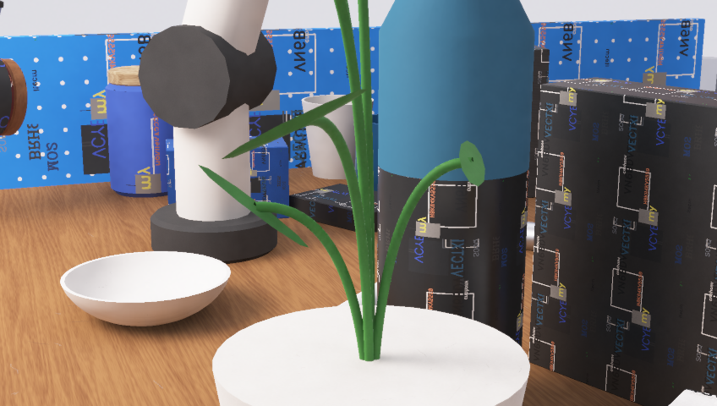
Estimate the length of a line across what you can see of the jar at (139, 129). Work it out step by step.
Actual size ≈ 14.8 cm
Edge pixels: (136, 65), (144, 197)
Size in pixels = √((144 - 136)² + (197 - 65)²) = 132 px
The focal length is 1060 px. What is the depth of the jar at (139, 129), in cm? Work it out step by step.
Distance from the camera = focal length × actual size / size in pixels = 1060 × 14.8 / 132 = 118.8 cm
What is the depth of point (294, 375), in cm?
41.7
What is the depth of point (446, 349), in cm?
44.3
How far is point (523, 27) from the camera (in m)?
0.58
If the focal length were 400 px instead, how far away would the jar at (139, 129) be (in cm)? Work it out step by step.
Distance from the camera = focal length × actual size / size in pixels = 400 × 14.8 / 132 = 44.8 cm
